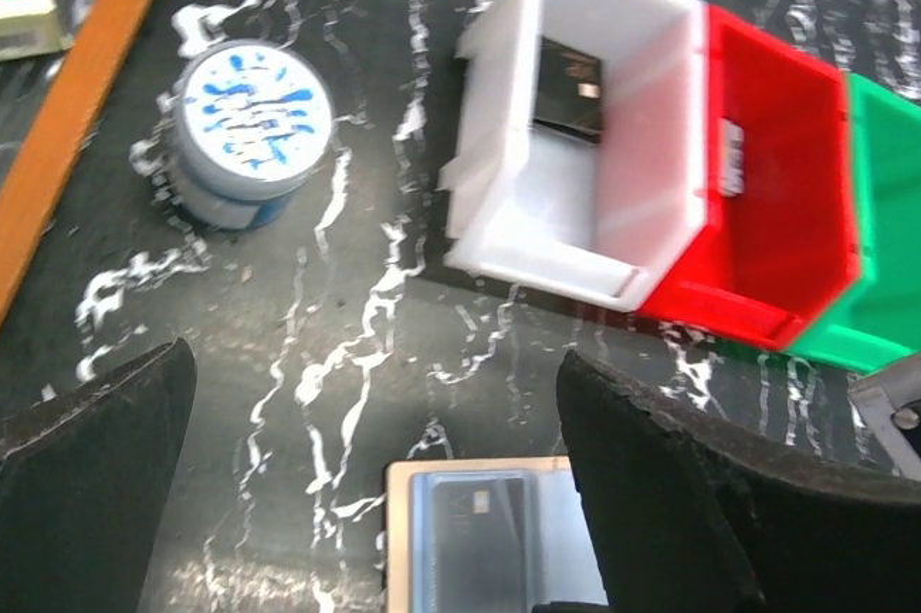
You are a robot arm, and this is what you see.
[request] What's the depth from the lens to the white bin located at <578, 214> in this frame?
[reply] 387 mm
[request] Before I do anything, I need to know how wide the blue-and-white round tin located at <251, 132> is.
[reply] 61 mm
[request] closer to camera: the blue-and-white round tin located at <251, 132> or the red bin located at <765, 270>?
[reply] the blue-and-white round tin
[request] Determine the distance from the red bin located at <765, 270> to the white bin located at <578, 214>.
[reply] 138 mm
